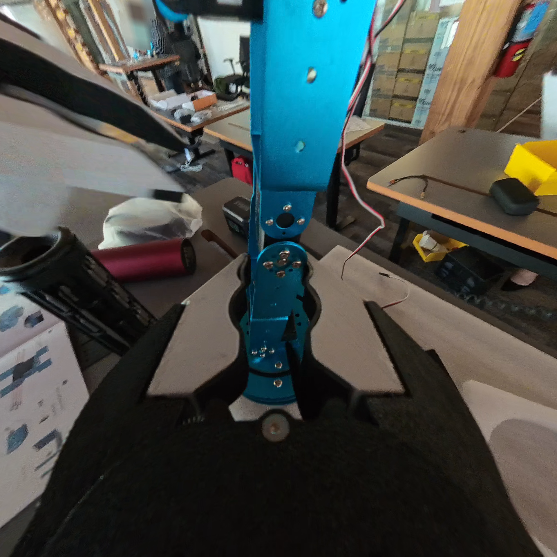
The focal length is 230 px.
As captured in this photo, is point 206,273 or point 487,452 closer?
point 487,452

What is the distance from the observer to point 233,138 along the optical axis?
1.705 m

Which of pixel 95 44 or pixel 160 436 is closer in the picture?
pixel 160 436

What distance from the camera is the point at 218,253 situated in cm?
41.9

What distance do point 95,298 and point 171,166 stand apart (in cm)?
375.1

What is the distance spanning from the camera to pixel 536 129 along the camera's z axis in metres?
2.839

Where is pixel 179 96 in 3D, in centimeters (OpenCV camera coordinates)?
(-101.8, -186.1, 239.3)

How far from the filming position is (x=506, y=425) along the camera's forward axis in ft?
0.708

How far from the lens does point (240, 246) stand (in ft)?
1.385

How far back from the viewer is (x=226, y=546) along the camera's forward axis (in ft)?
0.122

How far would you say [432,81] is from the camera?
2.895m

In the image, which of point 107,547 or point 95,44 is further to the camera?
point 95,44

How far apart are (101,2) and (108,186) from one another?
6802mm

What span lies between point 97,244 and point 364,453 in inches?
23.21

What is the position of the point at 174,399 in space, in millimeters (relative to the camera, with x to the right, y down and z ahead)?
(-27, 32, 61)

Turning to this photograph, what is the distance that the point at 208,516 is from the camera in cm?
4.0

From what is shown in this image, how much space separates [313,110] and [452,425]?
9.2 centimetres
